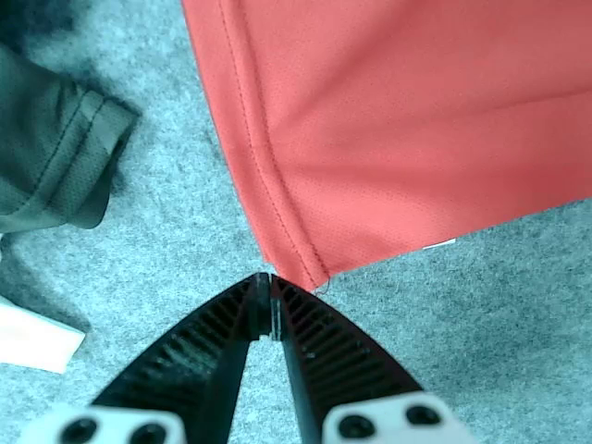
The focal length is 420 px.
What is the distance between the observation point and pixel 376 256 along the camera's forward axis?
18.1 centimetres

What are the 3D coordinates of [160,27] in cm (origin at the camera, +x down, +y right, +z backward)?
(-6.8, -4.5, -15.2)

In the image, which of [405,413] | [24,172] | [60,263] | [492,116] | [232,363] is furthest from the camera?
[60,263]

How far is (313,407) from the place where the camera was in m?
0.079

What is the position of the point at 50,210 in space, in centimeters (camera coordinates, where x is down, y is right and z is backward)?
(-0.2, -8.2, -14.7)

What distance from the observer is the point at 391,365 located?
8.9cm

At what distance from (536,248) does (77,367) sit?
0.225 metres

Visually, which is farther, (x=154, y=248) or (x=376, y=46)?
(x=154, y=248)

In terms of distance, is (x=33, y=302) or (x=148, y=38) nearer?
(x=148, y=38)

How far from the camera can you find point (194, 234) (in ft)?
0.602

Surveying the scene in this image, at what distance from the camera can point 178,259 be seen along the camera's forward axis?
0.188 meters

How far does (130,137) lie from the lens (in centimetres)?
16.7

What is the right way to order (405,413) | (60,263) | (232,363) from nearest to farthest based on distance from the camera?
(405,413) < (232,363) < (60,263)

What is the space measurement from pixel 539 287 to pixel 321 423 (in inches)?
6.31

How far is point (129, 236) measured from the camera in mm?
184

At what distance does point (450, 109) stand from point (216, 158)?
3.67 inches

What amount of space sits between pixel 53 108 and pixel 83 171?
2.3cm

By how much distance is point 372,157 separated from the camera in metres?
0.169

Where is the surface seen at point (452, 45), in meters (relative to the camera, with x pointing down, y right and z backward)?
(-0.062, 0.061, -0.153)

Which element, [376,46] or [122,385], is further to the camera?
[376,46]

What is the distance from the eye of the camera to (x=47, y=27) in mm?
153

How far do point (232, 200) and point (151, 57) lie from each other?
0.062 m

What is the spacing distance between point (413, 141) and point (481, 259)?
6.5cm
